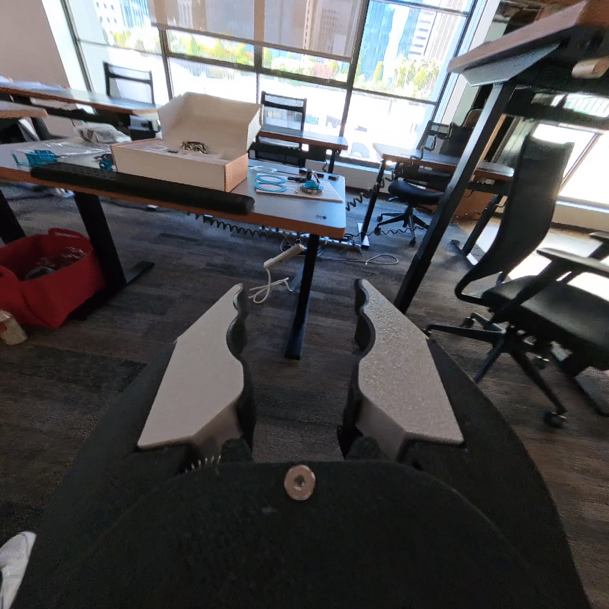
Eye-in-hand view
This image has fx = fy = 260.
**depth check: pixel (x=450, y=207) beyond pixel (x=408, y=151)?
A. Yes B. No**
B.

**Less than 500 centimeters between the lens and pixel (x=283, y=126)?
A. Yes B. No**
A.

**Pixel (x=105, y=499) is how far from pixel (x=246, y=556)?
A. 7.0 centimeters B. 3.2 centimeters**
B.

**Based on this photo, what's the distance between pixel (x=408, y=151) and pixel (x=450, y=207)?
A. 1175.3 centimeters B. 314.0 centimeters C. 607.5 centimeters D. 162.3 centimeters**
D.

**Check whether the distance from the camera to pixel (x=246, y=556) is below 3 centimeters.
A. No B. Yes**
A.

**farther from camera: pixel (x=117, y=374) than pixel (x=232, y=329)?
A. No B. Yes**
B.

